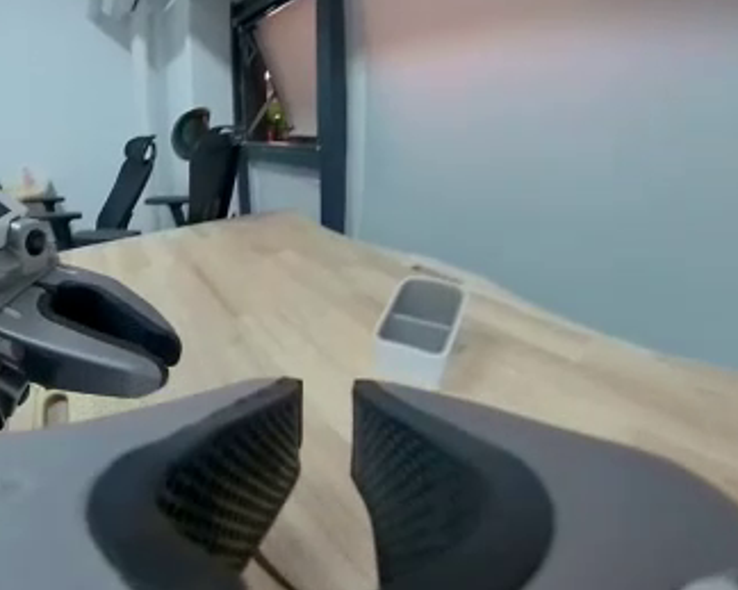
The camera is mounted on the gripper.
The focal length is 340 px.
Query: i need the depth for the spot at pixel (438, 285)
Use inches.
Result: 19.5
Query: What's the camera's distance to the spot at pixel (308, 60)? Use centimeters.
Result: 138.2
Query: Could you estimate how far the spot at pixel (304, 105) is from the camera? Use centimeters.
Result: 154.0
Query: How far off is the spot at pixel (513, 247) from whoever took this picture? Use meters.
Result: 1.005
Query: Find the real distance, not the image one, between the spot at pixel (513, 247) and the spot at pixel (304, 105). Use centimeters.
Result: 124.1
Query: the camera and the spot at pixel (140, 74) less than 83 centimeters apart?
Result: no
